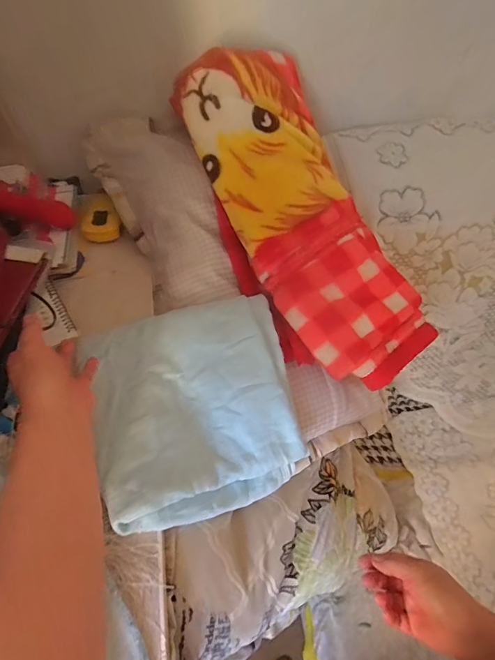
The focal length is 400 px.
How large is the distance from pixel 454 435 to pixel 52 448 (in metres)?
0.95

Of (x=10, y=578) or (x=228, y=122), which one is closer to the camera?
(x=10, y=578)

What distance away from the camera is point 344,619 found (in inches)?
29.73

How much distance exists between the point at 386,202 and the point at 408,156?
117mm

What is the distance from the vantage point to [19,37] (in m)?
0.68

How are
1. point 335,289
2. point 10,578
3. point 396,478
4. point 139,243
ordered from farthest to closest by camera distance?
point 396,478
point 139,243
point 335,289
point 10,578

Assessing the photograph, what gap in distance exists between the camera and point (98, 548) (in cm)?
29.3

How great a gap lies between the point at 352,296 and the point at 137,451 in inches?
14.61

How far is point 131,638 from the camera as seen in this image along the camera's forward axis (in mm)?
416

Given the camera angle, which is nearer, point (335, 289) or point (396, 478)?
point (335, 289)

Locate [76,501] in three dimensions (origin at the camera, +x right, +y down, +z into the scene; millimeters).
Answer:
(-130, 130, 301)

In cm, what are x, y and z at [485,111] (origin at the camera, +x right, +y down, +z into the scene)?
(55.7, -50.9, 92.9)

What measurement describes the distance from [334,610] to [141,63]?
1097 mm

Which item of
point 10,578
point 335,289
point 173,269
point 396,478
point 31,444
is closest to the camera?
point 10,578

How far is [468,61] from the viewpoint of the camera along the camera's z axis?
87.0 centimetres

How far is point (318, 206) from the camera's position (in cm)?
61.7

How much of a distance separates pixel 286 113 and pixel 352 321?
371mm

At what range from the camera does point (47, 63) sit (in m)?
0.72

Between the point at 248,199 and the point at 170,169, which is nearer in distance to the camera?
the point at 248,199

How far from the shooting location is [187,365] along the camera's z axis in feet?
1.90

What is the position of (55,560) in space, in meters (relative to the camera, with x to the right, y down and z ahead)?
(-0.127, 0.152, 0.262)

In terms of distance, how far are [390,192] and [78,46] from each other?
64.2cm

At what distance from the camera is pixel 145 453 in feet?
1.60
